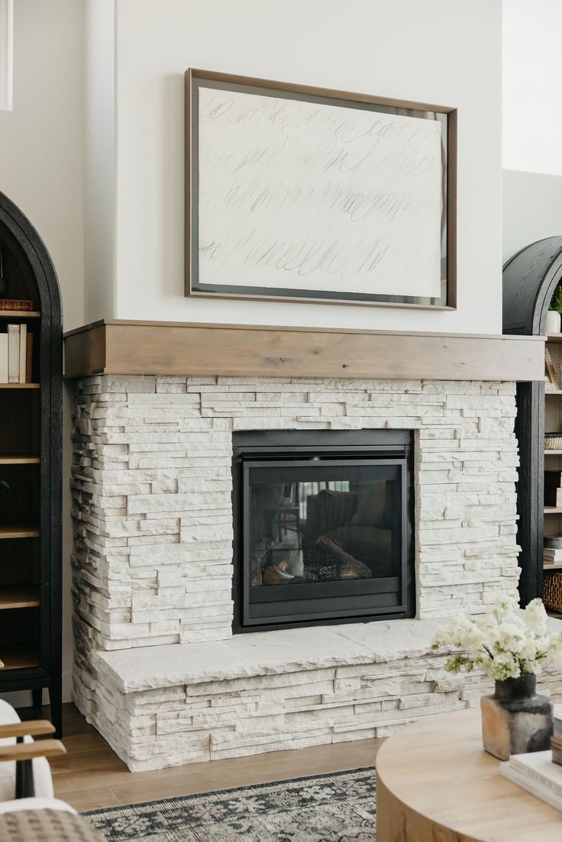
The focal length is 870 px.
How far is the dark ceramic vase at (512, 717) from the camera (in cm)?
219.9
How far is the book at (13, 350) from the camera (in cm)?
343.9
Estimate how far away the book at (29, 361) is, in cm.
346.9
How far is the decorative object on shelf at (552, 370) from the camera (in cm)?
445.7
